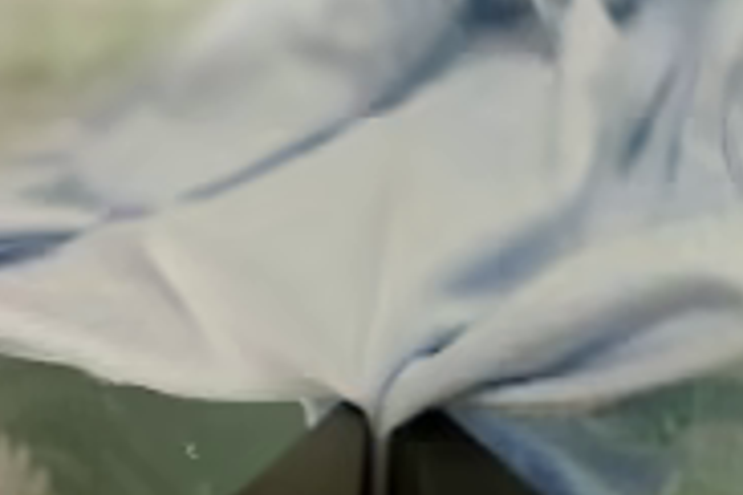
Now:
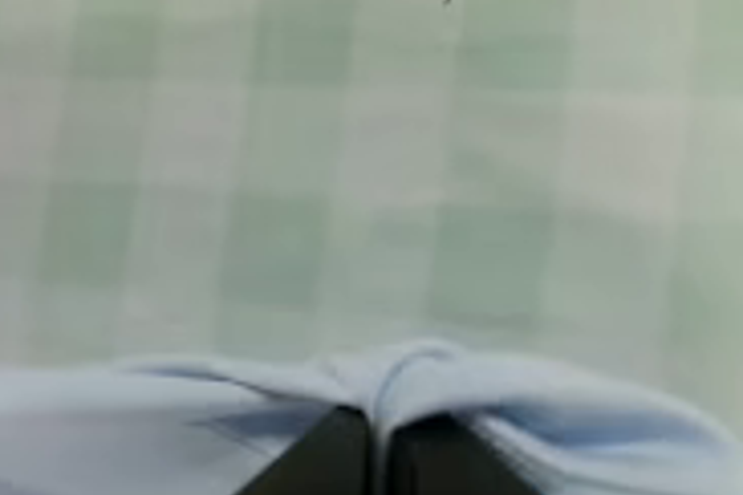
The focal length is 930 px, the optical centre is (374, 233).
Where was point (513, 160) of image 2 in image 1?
out of view
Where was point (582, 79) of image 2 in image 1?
out of view
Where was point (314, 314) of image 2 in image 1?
out of view
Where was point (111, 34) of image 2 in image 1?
out of view
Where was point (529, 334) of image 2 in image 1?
out of view
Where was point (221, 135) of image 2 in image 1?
out of view
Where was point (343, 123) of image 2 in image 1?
out of view
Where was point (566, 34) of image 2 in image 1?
out of view
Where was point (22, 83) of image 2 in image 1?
out of view
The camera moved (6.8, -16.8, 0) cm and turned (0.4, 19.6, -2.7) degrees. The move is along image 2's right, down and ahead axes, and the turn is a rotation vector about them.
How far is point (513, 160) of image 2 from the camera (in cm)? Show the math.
Same point in image 1: out of view, so can't triangulate
Depth by eye ≈ 30.4 cm
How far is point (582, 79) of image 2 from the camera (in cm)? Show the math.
Same point in image 1: out of view, so can't triangulate
Depth by eye ≈ 30.0 cm
